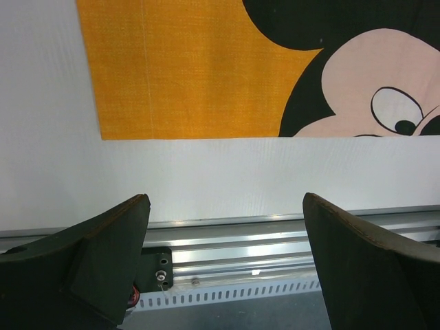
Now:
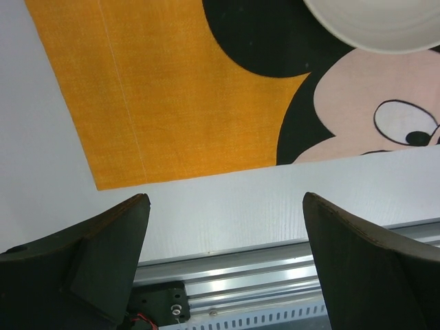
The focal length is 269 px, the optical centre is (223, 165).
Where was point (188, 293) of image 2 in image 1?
[173, 261]
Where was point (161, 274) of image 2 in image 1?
[151, 238]
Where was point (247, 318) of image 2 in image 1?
[227, 291]
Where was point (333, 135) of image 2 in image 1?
[334, 114]
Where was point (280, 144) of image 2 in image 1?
[285, 115]
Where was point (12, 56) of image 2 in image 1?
out of view
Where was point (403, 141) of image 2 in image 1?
[393, 128]
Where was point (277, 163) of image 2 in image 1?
[279, 134]
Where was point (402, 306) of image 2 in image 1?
on the gripper
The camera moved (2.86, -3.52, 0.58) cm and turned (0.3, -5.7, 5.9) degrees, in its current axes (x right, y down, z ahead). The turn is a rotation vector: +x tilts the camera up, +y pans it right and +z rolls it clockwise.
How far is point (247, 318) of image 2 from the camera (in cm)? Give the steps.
Match in image 1: (227, 291)
Lens distortion: small
With the camera's turn undone = (227, 291) rotated by (-0.3, 5.7, -5.9) degrees = (267, 291)
Shift in y = 291 − 318 = -27 px
Pixels from centre = 291 − 165 = 126 px
Depth = (focal length × move down − pixels from centre × move ahead) ÷ shift = (269 × (-3.52) − 126 × 0.58) ÷ (-27) = (-946.88 − 73.08) ÷ (-27) = -1019.96 ÷ (-27) = 37.8 cm
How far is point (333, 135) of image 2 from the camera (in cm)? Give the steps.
Match in image 1: (334, 114)
Lens distortion: small
With the camera's turn undone = (334, 114) rotated by (-0.3, 5.7, -5.9) degrees = (360, 100)
Shift in y = 100 − 135 = -35 px
Pixels from centre = 100 − 165 = -65 px
Depth = (focal length × move down − pixels from centre × move ahead) ÷ shift = (269 × (-3.52) − (-65) × 0.58) ÷ (-35) = (-946.88 − (-37.7)) ÷ (-35) = -909.18 ÷ (-35) = 26.0 cm
